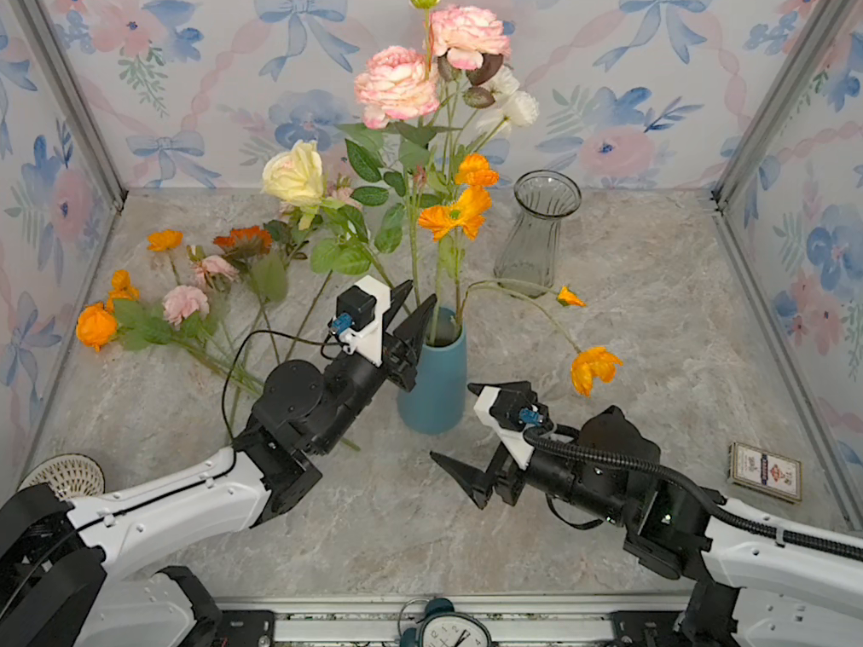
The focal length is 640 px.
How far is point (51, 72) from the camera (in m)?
1.018
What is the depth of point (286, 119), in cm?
114.5
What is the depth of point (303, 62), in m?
1.057
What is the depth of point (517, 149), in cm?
120.2
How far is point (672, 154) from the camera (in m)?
1.203
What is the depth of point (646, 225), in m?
1.192
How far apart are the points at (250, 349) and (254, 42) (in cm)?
49.3
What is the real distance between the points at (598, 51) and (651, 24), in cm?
8.6
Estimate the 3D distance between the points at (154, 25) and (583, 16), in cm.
67.2
